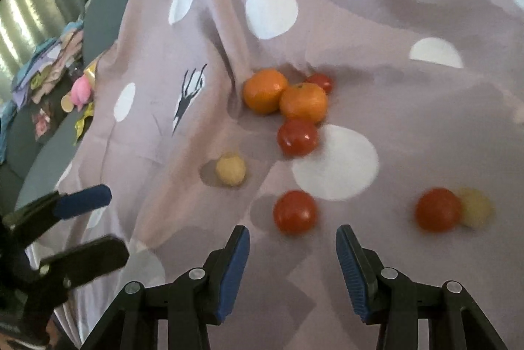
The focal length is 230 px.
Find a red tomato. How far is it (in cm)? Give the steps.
Pixel: (296, 209)
Edge pixels: (273, 215), (317, 209)
Span in the image = √((317 − 273)² + (215 − 209)²) = 44 px
Physical span ≈ 2.7 cm
Depth = focal length × physical span / span in the image = 230 × 2.7 / 44 = 14.1 cm
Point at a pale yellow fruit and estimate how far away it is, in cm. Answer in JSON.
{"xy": [476, 206], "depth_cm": 10.4}
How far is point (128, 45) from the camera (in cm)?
28.4
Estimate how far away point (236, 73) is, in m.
0.214
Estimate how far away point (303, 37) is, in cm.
20.8
